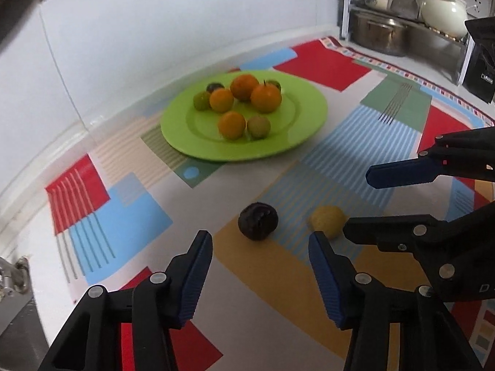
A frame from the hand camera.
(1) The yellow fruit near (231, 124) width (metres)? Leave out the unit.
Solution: 0.030
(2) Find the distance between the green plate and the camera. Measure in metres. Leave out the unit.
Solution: 0.260
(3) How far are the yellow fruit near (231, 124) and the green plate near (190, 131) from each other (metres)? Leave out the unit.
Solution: 0.058
